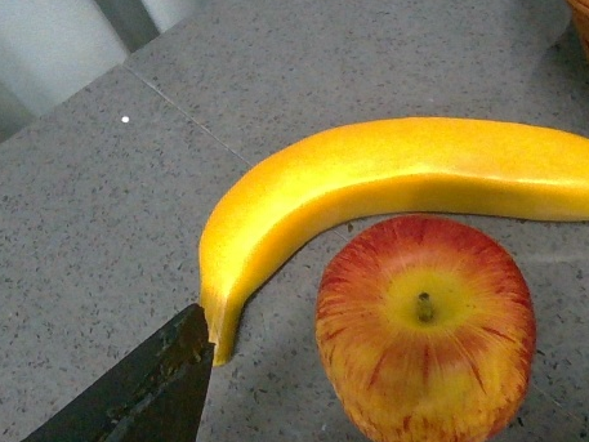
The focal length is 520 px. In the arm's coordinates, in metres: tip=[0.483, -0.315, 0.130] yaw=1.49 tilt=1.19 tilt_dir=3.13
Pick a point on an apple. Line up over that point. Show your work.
Apple: pixel (424, 330)
Going straight down, the gripper lands at: (422, 374)
Offset right in the image ≈ 0.001 m
Offset up in the image ≈ 0.013 m
Image right, in the arm's axes = (cos(yaw), sin(yaw)) = (cos(1.49), sin(1.49)) = (0.081, 0.997)
Image up, in the arm's axes = (-sin(yaw), cos(yaw)) = (-0.997, 0.081)
Move = offset right · image right + offset up · image up = 0.001 · (0.081, 0.997) + 0.013 · (-0.997, 0.081) = (-0.013, 0.002) m
New position = tip + move = (0.483, -0.315) + (-0.013, 0.002) = (0.470, -0.313) m
Distance to move = √((-0.013)² + 0.002²) = 0.013 m
Lined up before the move (within 0.02 m)? 0.013 < 0.02, so yes
